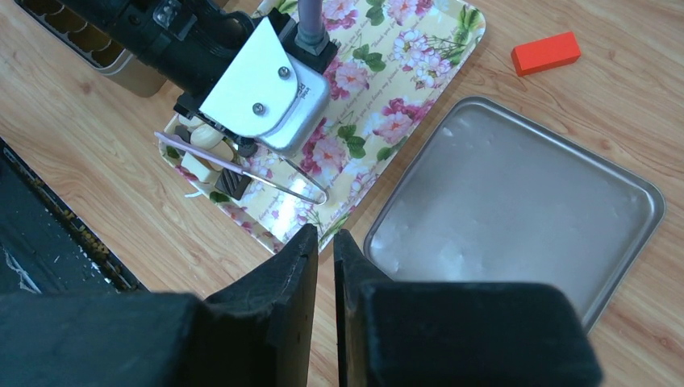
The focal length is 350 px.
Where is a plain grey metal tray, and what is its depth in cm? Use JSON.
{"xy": [514, 207], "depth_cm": 29.8}
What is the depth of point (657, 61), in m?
0.297
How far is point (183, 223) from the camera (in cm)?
35.8
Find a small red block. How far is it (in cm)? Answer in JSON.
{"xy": [540, 56], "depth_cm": 30.5}
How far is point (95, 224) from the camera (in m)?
0.379
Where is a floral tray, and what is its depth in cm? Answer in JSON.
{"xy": [406, 39], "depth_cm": 34.0}
